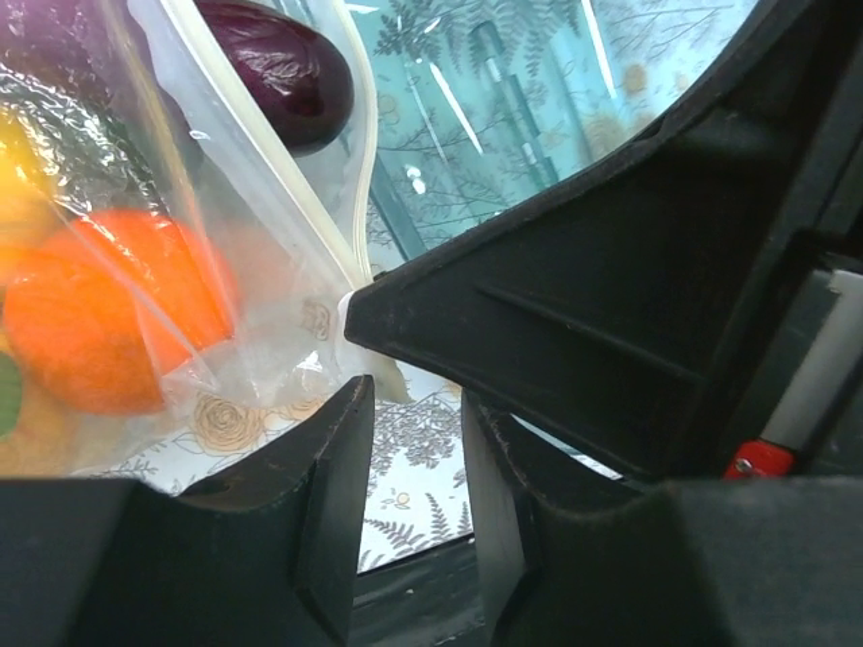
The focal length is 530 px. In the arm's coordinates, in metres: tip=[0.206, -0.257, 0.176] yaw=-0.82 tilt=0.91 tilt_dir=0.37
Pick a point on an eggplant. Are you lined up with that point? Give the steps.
Eggplant: pixel (291, 68)
Spot straight below the gripper: (415, 392)
Offset right in the picture ~ -0.028 m
Offset up in the picture ~ 0.095 m
Picture right, in the arm's axes = (cos(yaw), sin(yaw)) = (cos(-0.82), sin(-0.82)) = (0.682, -0.731)
Picture up, in the arm's axes = (-sin(yaw), cos(yaw)) = (0.731, 0.682)
Move = offset right * picture right + offset up * picture up = -0.028 * (0.682, -0.731) + 0.095 * (0.731, 0.682) = (0.050, 0.085) m
New position = tip + move = (0.206, -0.257) + (0.050, 0.085) = (0.256, -0.172) m
Distance to move = sqrt(0.050**2 + 0.085**2) = 0.099 m
Lined up (within 0.02 m)? 0.099 >= 0.02, so no
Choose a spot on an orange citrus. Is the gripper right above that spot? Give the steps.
Orange citrus: pixel (85, 293)
Spot straight below the gripper: (415, 392)
Offset right in the picture ~ -0.088 m
Offset up in the picture ~ 0.027 m
Picture right, in the arm's axes = (cos(yaw), sin(yaw)) = (cos(-0.82), sin(-0.82)) = (0.682, -0.731)
Picture up, in the arm's axes = (-sin(yaw), cos(yaw)) = (0.731, 0.682)
Move = offset right * picture right + offset up * picture up = -0.088 * (0.682, -0.731) + 0.027 * (0.731, 0.682) = (-0.040, 0.083) m
New position = tip + move = (0.206, -0.257) + (-0.040, 0.083) = (0.166, -0.174) m
Distance to move = sqrt((-0.040)**2 + 0.083**2) = 0.092 m
Lined up (within 0.02 m)? 0.092 >= 0.02, so no
